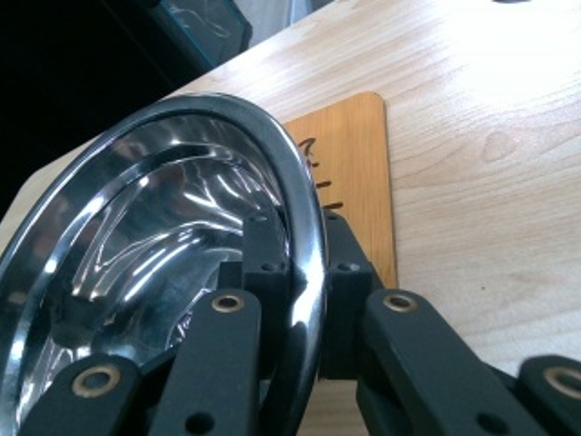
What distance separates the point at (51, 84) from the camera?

1068 millimetres

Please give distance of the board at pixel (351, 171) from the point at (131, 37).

1110 millimetres

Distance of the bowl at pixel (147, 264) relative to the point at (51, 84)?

1159 millimetres

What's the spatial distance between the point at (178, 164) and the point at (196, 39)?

1354 millimetres

